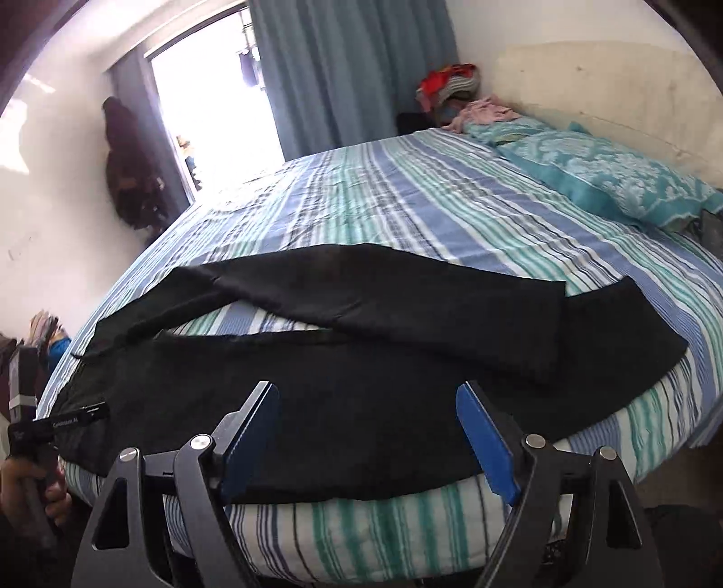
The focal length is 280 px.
The surface at x=289, y=319 further away than the surface at x=575, y=172? Reply YES or NO.
NO
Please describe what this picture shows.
The picture shows a bedroom in which a dark garment is spread across a bed with a striped cover, with patterned pillows, a bright window and curtains behind it, and gripper jaws in the foreground.
Can you tell how far the surface at x=360, y=123 is from the camera?
1891 millimetres
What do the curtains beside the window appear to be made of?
The curtains appear to be made of fabric.
Find which of the bed at x=407, y=190 and the point at x=361, y=398 lies farther from the camera.
The bed
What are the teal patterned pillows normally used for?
Supporting the head while resting
